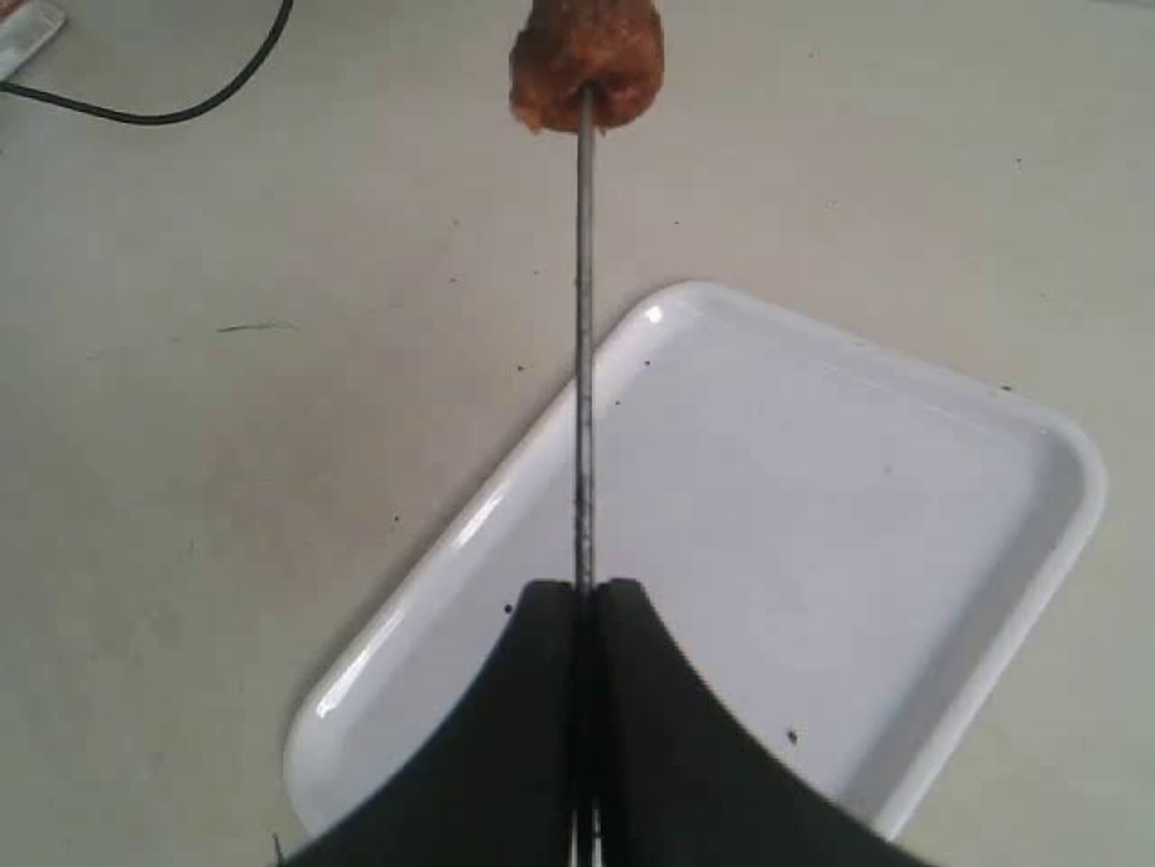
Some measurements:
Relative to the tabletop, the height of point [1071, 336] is 0.0 in.
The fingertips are 7.0 in off the tabletop.
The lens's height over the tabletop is 11.3 in.
